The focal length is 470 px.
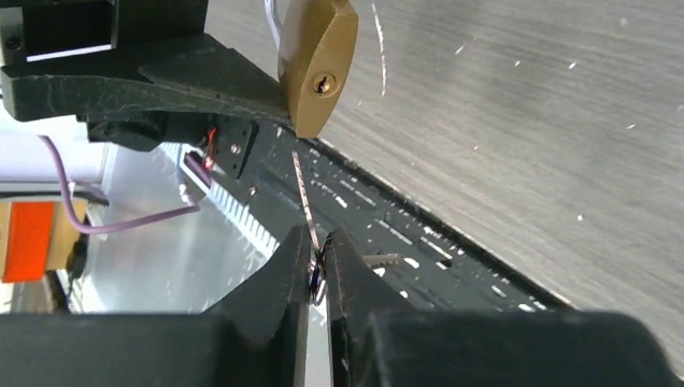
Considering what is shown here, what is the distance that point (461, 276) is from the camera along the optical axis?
331mm

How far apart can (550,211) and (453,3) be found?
160mm

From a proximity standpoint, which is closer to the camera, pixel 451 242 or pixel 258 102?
pixel 258 102

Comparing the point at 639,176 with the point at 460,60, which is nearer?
the point at 639,176

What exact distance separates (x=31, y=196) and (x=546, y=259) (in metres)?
0.778

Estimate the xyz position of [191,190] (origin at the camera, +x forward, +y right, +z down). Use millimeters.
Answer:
(590, -193, -4)

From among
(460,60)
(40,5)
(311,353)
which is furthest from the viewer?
(460,60)

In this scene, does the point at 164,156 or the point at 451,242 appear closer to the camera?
the point at 451,242

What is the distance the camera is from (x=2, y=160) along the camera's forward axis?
0.680m

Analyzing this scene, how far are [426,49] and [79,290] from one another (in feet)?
2.807

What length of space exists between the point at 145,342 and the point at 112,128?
46.7cm

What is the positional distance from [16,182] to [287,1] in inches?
22.11

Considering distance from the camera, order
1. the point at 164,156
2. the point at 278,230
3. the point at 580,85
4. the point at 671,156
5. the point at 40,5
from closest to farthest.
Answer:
the point at 40,5 → the point at 671,156 → the point at 580,85 → the point at 278,230 → the point at 164,156

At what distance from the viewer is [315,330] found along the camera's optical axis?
0.386ft

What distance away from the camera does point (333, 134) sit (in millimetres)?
417

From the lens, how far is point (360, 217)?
15.52 inches

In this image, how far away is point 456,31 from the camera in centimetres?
33.0

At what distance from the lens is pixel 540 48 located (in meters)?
0.290

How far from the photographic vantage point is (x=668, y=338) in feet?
0.818

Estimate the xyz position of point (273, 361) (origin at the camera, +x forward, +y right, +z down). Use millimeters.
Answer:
(45, -7, 16)

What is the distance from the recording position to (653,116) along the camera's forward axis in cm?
25.1

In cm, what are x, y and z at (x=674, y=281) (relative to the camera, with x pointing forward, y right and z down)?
(24.7, 17.3, 4.5)

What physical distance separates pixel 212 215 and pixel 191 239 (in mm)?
59
